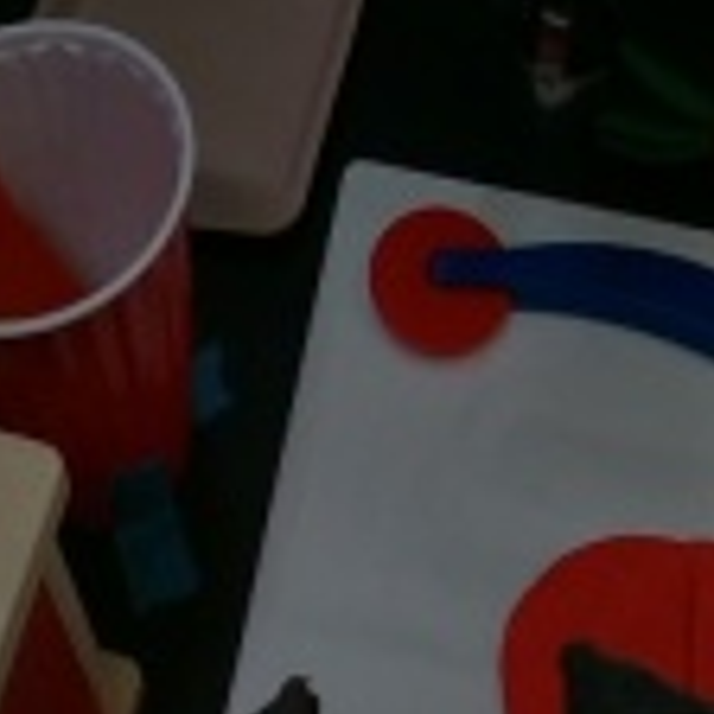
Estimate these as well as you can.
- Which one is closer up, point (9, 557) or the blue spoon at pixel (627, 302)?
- point (9, 557)
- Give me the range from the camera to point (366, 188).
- ~46.6 cm
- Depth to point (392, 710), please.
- ~34.8 cm
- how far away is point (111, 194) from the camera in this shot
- ~37.2 cm
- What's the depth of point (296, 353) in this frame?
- ~42.5 cm
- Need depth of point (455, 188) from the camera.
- ~46.4 cm
